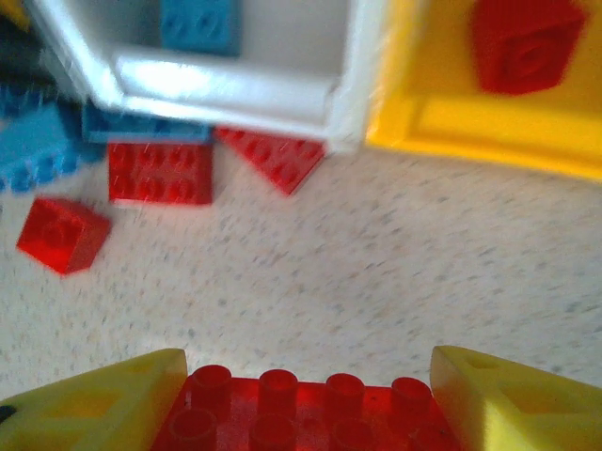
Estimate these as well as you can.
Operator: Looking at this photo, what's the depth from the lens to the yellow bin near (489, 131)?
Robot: approx. 14 cm
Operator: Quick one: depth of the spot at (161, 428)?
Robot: approx. 7 cm
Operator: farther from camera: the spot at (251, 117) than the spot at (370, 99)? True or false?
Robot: true
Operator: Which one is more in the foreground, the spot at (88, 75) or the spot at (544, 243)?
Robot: the spot at (88, 75)
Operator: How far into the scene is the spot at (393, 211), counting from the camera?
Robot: approx. 18 cm
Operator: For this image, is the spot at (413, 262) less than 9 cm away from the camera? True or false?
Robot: false
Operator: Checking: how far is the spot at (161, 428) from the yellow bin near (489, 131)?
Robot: approx. 14 cm
